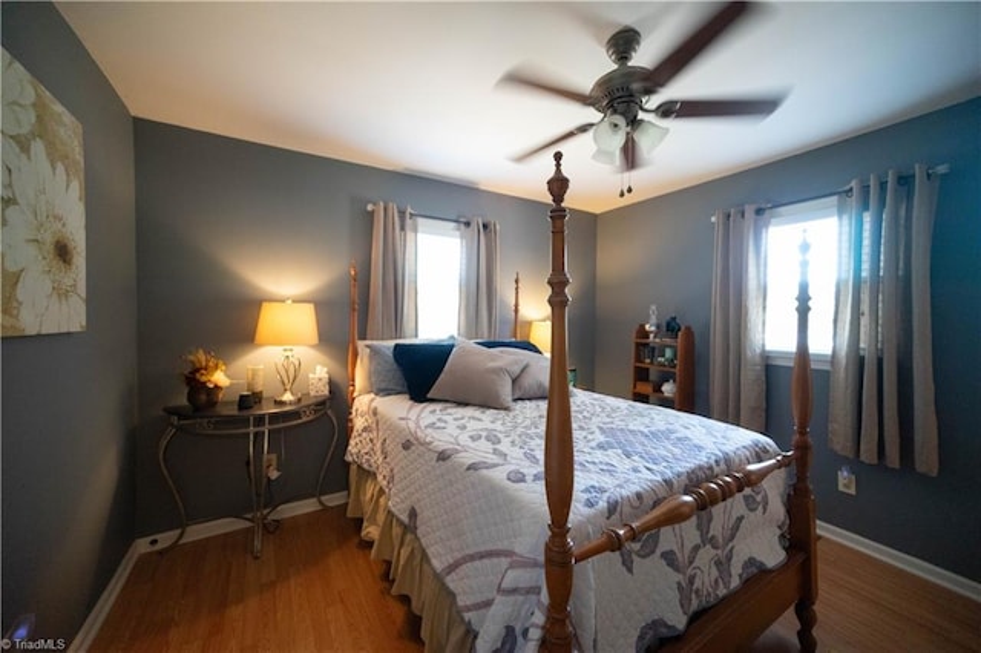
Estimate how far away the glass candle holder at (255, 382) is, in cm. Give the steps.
Opposite edges: (255, 364), (254, 404)
Physical size ≈ 24.1 cm
Apparent size = √((255 - 254)² + (404 - 364)²) = 40 px
Focal length ≈ 370 px
Depth = focal length × physical size / apparent size = 370 × 24.1 / 40 = 222.9 cm
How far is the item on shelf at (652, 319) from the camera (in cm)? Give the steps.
Opposite edges: (651, 304), (651, 338)
Physical size ≈ 31.5 cm
Apparent size = 338 - 304 = 34 px
Depth = focal length × physical size / apparent size = 370 × 31.5 / 34 = 342.8 cm
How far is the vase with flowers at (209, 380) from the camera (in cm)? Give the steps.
Opposite edges: (202, 349), (202, 411)
Physical size ≈ 34.9 cm
Apparent size = 411 - 349 = 62 px
Depth = focal length × physical size / apparent size = 370 × 34.9 / 62 = 208.3 cm
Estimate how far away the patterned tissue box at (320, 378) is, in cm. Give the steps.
Opposite edges: (318, 364), (318, 396)
Physical size ≈ 21.3 cm
Apparent size = 396 - 364 = 32 px
Depth = focal length × physical size / apparent size = 370 × 21.3 / 32 = 246.3 cm
